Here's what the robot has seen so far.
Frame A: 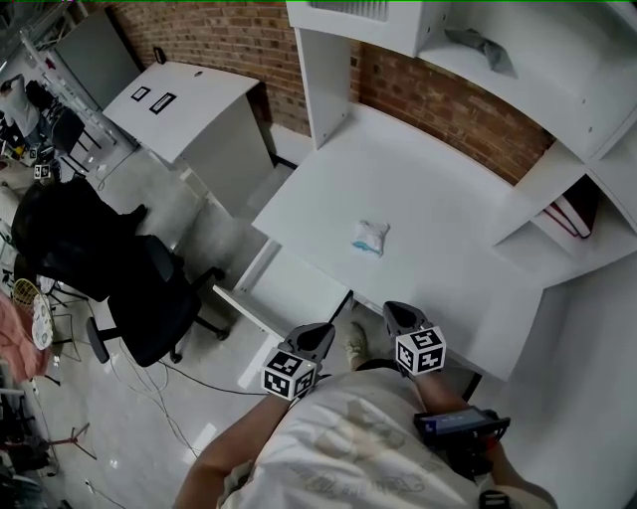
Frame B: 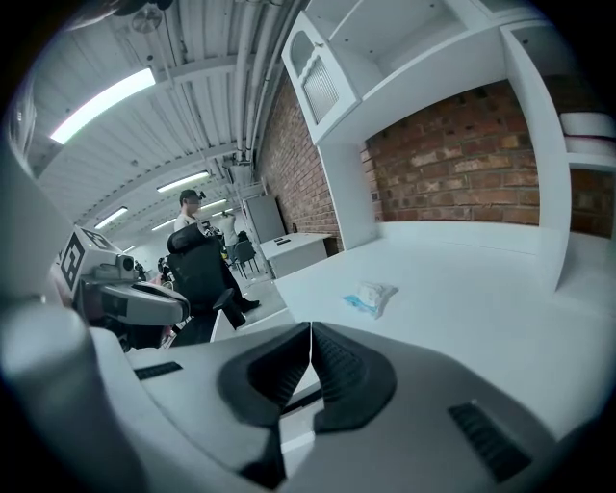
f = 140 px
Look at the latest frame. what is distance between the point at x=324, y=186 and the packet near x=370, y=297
around 1.10 metres
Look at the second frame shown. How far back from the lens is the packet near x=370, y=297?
around 0.28 metres
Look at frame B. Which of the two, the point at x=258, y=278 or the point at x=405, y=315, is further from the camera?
the point at x=258, y=278
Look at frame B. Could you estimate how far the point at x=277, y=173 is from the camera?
around 2.13 metres
